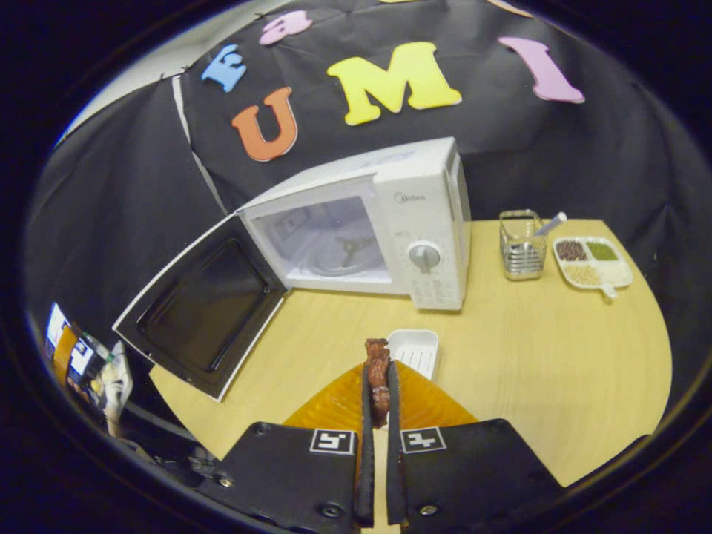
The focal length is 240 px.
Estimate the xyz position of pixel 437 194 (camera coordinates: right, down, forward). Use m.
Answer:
(0.085, -0.087, 0.231)

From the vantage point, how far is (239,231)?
447 mm

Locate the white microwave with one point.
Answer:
[374, 223]

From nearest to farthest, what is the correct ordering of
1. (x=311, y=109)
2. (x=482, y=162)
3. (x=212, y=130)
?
(x=482, y=162)
(x=311, y=109)
(x=212, y=130)

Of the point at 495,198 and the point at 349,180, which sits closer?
the point at 349,180

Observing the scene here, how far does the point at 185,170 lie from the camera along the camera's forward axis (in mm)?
738

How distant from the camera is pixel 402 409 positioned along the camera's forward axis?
0.270ft

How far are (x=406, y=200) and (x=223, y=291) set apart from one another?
37.8cm

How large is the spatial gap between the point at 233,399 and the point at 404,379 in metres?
0.390

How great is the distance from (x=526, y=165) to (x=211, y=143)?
1.198m

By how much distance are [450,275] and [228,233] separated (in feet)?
1.351

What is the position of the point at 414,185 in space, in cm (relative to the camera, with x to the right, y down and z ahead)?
(6.1, -9.9, 23.4)

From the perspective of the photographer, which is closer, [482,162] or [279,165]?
[482,162]

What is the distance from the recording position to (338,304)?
466mm

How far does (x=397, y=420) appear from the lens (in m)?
0.073

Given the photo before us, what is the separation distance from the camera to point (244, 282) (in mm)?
461

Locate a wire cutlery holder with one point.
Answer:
(520, 245)

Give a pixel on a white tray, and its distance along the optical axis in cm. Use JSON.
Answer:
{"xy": [414, 349], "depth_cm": 29.6}

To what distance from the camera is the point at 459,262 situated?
0.950 feet

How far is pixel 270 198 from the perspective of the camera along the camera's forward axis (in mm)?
392
